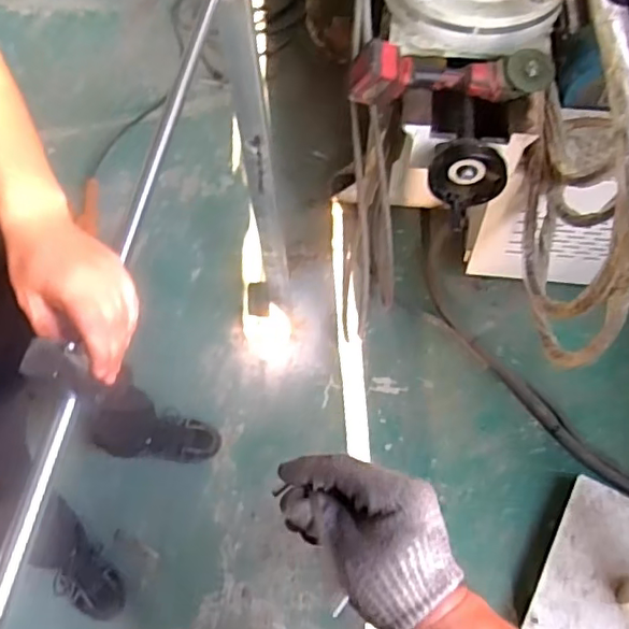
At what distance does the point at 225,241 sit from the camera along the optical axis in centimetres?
189.4

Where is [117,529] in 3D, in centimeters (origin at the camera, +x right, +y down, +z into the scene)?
(-45.3, 49.5, 145.9)

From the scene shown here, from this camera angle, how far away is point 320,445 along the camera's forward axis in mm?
1557

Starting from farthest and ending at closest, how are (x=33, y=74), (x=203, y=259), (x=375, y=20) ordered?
1. (x=33, y=74)
2. (x=203, y=259)
3. (x=375, y=20)

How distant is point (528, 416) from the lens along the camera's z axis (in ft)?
5.177

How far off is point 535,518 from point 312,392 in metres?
0.604

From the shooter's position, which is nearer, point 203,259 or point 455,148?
point 455,148

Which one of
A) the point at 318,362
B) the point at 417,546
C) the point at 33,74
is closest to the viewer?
the point at 417,546

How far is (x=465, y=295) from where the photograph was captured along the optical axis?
176.8cm

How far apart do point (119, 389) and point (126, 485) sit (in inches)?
9.66

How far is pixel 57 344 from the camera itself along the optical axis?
1.602 ft

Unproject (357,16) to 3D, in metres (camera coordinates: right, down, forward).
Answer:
(0.100, -0.691, 1.473)

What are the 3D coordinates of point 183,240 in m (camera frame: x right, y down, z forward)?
(-0.389, -0.220, 1.882)

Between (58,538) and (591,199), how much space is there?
4.291 ft

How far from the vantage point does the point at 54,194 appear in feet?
1.834

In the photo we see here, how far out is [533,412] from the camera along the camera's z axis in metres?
1.576

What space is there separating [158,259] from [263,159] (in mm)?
792

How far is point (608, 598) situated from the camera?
131.6 centimetres

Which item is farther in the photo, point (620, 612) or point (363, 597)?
point (620, 612)

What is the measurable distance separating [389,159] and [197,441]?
34.44 inches

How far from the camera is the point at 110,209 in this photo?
1.953m

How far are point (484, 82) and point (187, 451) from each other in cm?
104.5

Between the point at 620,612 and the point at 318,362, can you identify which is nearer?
the point at 620,612
